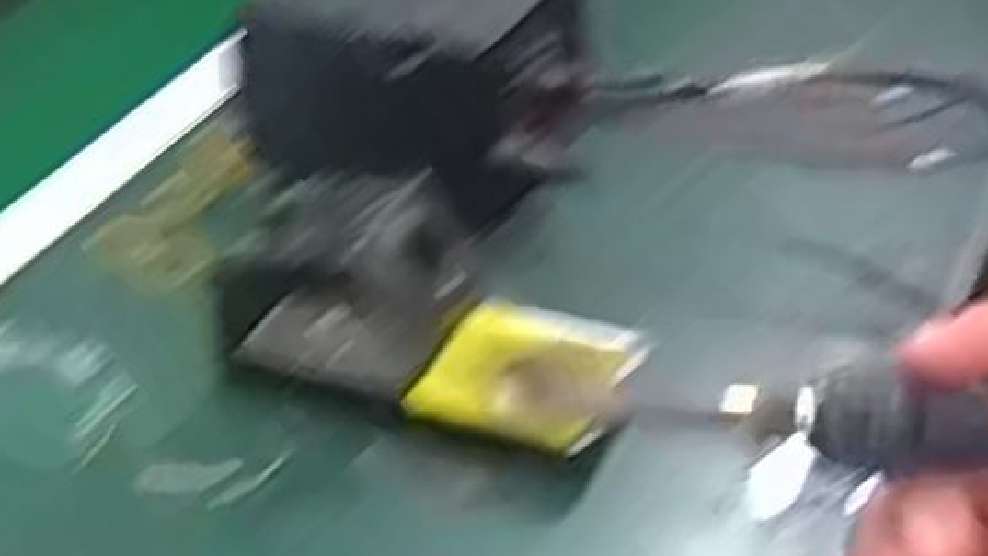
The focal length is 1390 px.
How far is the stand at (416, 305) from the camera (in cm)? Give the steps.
Endpoints: (230, 250), (641, 363)
Physical size: about 17.6 cm
Size in the image = sqrt((641 - 230)^2 + (363 - 250)^2) = 426 px
Distance from the camera = focal length * physical size / size in the image = 1390 * 17.6 / 426 = 57.4 cm
